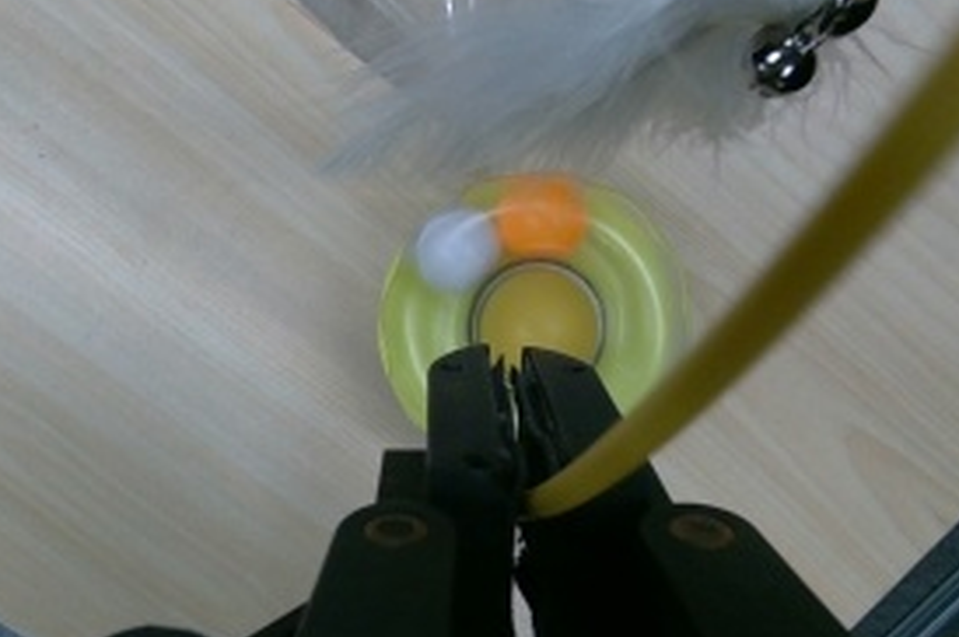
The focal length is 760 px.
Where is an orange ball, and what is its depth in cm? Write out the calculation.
Location: (540, 218)
Edges: (495, 217), (586, 217)
Size in the image = 586 - 495 = 91 px
True size ≈ 2.5 cm
Depth = focal length · true size / size in the image = 760 · 2.5 / 91 = 20.9 cm
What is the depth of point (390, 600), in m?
0.063
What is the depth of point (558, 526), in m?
0.079
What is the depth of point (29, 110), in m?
0.245
